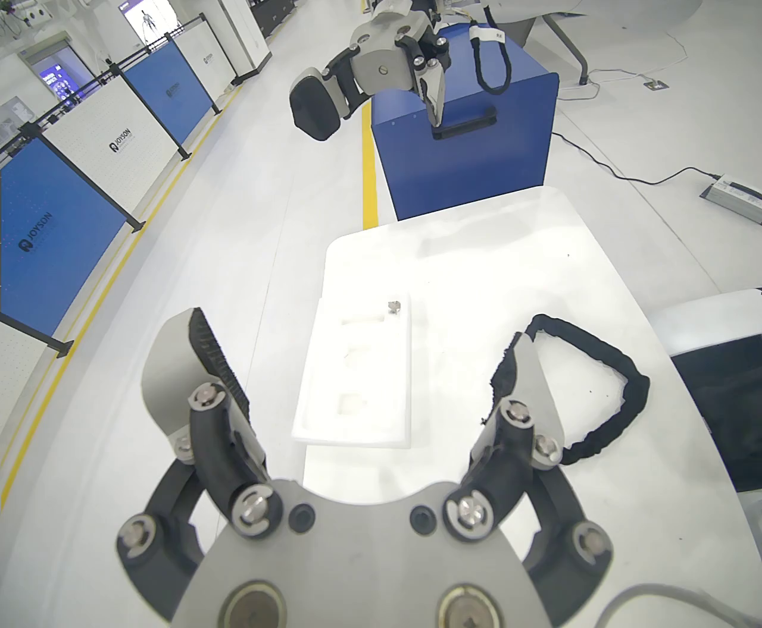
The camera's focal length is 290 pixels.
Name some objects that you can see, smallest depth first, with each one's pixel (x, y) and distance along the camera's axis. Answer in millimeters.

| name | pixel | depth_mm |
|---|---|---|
| small metal part | [548, 448] | 80 |
| white foam tray | [355, 389] | 506 |
| white partition panel | [111, 136] | 2658 |
| blue partition panel | [164, 78] | 3339 |
| white partition panel | [204, 55] | 4104 |

